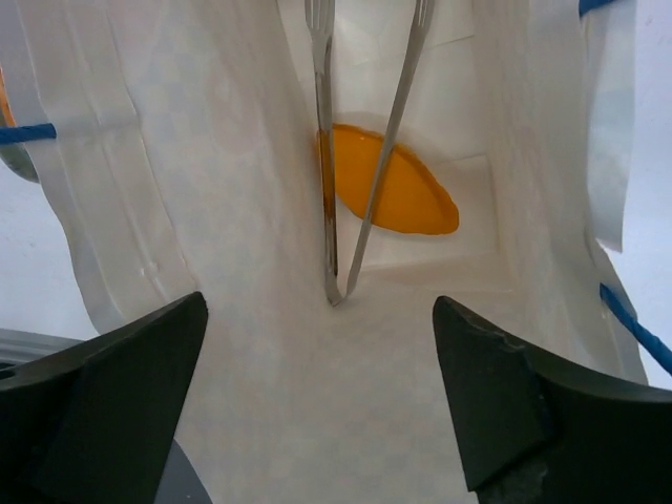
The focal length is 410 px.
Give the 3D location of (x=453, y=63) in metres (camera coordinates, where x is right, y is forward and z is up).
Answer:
(0.094, 0.328, 0.156)

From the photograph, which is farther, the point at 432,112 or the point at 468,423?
the point at 432,112

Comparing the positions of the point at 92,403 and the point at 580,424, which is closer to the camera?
the point at 580,424

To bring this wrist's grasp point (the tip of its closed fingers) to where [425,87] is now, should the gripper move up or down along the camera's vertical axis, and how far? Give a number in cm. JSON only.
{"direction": "up", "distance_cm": 15.7}

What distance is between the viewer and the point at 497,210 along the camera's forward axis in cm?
36.3

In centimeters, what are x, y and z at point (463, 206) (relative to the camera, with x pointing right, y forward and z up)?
(11.5, 37.0, 4.7)

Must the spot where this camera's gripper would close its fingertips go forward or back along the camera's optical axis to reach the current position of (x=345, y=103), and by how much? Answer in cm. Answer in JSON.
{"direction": "forward", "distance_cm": 20.8}

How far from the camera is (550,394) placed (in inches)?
2.75

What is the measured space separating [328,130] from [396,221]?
0.326ft

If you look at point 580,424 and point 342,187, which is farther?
point 342,187

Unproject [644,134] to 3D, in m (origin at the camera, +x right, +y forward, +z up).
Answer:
(0.244, 0.322, 0.098)

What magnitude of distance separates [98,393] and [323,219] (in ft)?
0.95

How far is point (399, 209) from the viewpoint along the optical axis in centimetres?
35.9

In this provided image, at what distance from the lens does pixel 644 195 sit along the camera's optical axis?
13.34 inches

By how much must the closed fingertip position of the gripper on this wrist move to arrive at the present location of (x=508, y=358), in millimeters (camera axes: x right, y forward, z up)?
(44, -60, -5)

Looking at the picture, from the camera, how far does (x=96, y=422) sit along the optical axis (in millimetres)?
82

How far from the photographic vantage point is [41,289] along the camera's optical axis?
0.52 m

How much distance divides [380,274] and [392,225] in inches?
2.08

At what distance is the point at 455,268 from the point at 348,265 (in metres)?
0.10

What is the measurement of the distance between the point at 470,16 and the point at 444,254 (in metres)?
0.20

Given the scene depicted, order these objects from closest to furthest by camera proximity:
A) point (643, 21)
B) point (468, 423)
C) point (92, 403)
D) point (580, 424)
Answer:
point (580, 424) → point (92, 403) → point (468, 423) → point (643, 21)

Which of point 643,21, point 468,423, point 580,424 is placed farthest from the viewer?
point 643,21

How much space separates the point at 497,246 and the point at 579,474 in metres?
0.33

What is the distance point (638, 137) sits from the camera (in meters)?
0.32

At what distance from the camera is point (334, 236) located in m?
0.39

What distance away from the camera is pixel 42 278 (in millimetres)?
514

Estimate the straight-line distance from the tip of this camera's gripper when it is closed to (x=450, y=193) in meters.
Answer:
0.26
